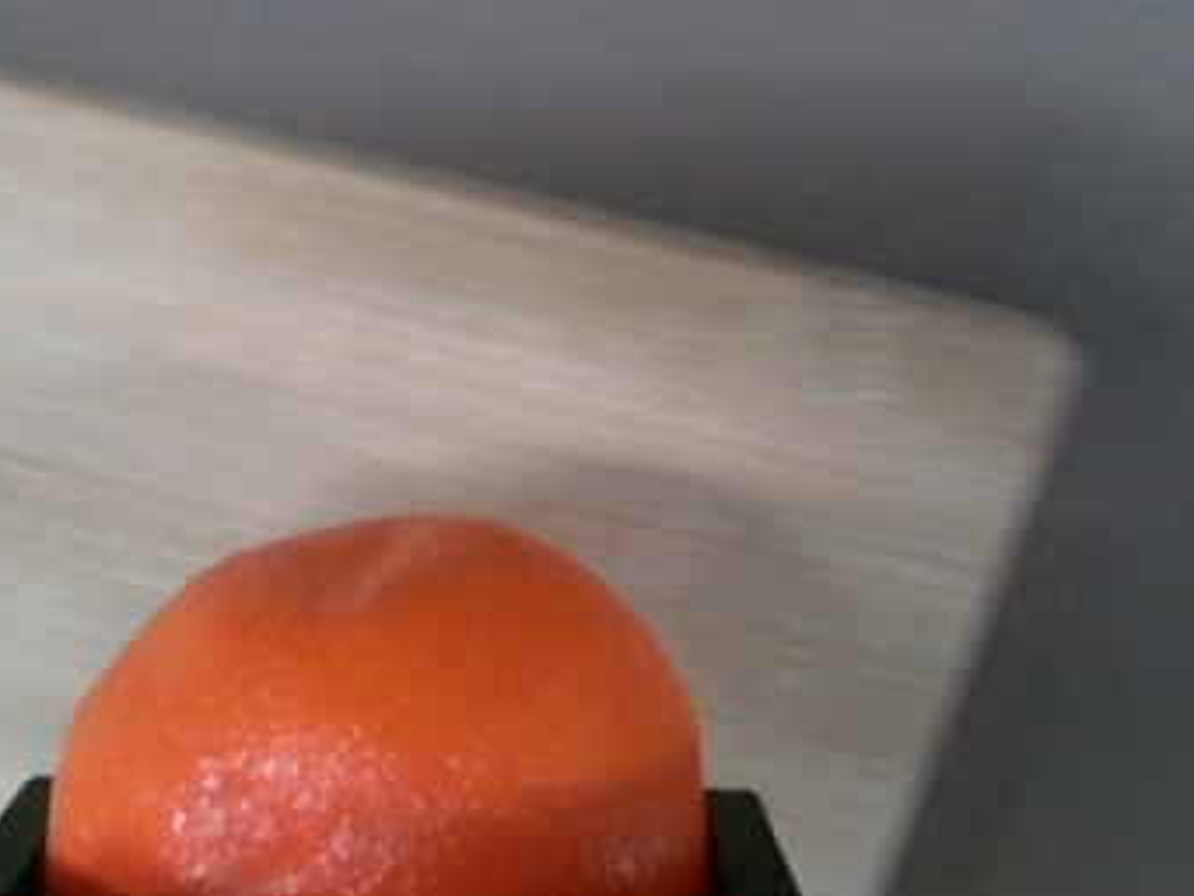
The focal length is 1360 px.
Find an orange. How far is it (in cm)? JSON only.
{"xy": [376, 834], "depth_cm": 12.0}
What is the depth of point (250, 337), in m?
0.20
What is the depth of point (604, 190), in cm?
20.5
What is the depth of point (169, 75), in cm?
20.6
